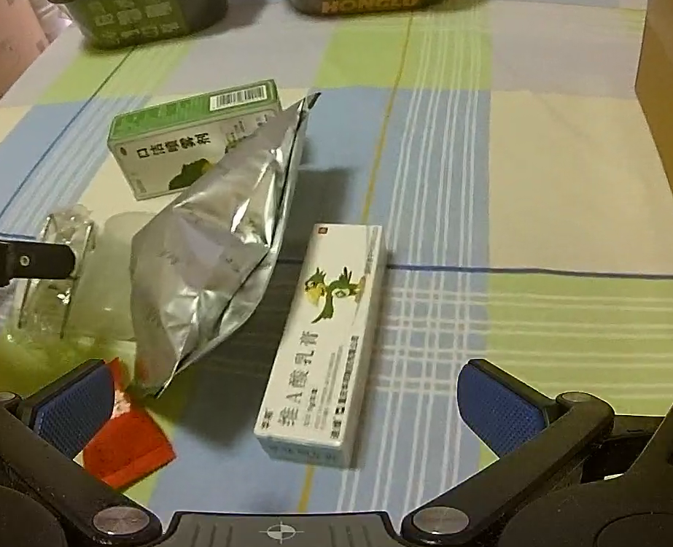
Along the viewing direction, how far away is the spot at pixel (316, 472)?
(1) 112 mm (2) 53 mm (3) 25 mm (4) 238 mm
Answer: 4
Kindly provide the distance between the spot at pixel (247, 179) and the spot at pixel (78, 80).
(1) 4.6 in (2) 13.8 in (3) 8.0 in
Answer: 2
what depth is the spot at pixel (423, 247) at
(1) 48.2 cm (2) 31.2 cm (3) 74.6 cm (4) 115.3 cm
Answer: 2
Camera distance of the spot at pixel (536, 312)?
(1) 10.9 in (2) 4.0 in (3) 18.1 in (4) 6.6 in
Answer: 1
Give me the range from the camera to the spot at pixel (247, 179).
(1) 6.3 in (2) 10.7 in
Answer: 2
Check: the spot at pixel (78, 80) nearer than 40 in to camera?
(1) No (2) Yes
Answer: 2
